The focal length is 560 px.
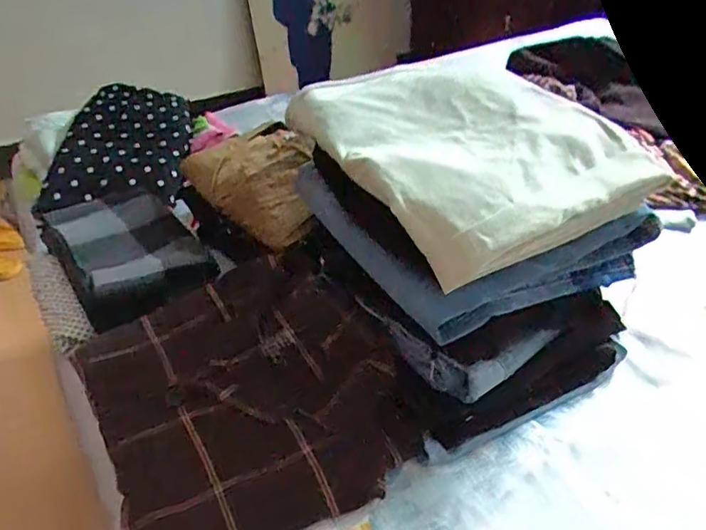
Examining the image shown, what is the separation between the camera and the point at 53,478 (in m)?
1.784

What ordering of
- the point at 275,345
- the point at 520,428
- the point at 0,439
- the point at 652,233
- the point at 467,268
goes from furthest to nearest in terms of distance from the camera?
1. the point at 0,439
2. the point at 275,345
3. the point at 520,428
4. the point at 652,233
5. the point at 467,268

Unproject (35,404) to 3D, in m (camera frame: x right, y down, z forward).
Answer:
(-0.961, 0.423, 1.705)

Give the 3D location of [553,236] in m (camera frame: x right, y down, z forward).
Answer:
(0.157, -0.022, 0.441)

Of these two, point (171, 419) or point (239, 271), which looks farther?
point (239, 271)

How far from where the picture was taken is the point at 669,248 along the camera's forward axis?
72.1 centimetres

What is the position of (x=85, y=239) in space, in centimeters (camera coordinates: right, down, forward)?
(-34.1, -3.2, 71.9)

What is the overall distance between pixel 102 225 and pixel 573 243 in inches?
22.27

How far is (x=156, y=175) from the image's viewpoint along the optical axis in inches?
32.94

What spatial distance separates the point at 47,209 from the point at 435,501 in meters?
0.632

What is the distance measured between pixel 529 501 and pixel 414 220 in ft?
0.836

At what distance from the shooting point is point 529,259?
0.450 meters

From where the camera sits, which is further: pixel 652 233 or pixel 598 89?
pixel 598 89

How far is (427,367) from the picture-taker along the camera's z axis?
1.675ft

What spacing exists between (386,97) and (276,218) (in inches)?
8.20

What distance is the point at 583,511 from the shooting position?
0.460 m

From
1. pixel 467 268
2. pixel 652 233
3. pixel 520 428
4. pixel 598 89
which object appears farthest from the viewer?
pixel 598 89

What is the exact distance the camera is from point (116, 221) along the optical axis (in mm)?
725

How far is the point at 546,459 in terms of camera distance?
1.641ft

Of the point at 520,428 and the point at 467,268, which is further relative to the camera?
the point at 520,428

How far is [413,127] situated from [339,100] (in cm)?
7.4

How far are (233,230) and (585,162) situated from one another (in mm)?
404

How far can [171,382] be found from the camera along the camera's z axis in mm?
549
